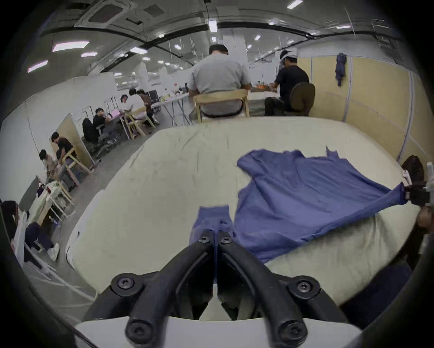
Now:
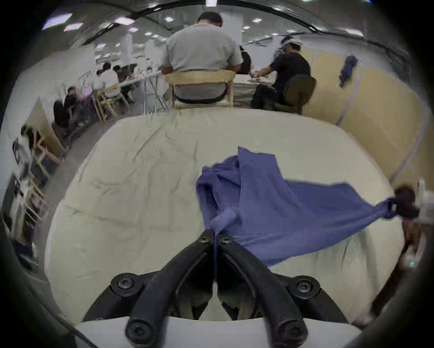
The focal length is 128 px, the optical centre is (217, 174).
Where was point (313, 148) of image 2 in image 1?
[314, 135]
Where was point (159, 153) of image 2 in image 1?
[201, 145]
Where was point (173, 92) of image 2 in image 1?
[200, 109]
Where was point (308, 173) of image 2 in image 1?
[309, 148]
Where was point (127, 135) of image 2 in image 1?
[170, 139]
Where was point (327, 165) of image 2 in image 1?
[326, 144]
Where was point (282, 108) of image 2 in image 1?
[291, 114]
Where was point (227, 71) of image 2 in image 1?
[241, 90]
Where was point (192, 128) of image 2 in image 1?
[221, 131]
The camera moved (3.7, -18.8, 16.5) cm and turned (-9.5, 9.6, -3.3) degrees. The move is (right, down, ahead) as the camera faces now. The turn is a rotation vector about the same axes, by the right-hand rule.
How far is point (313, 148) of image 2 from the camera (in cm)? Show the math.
Match in image 1: (314, 135)
Lens distortion: too large to triangulate
Depth by eye: about 49.5 cm
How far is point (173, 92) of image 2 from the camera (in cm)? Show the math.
Match in image 1: (200, 109)
Lens distortion: too large to triangulate
Depth by eye: about 87.8 cm
